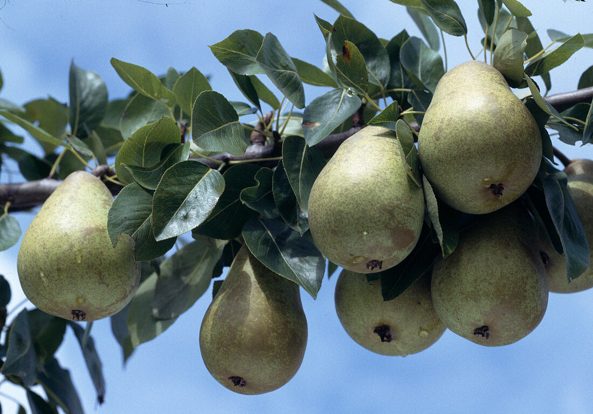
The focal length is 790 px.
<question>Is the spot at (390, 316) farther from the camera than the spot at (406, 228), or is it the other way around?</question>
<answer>The spot at (390, 316).</answer>
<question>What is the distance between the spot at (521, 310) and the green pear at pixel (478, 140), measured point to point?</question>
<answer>About 10.7 cm.</answer>
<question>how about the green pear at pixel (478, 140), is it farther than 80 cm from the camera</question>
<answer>No.</answer>
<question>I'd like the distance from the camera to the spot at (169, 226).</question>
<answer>About 47.9 cm.</answer>
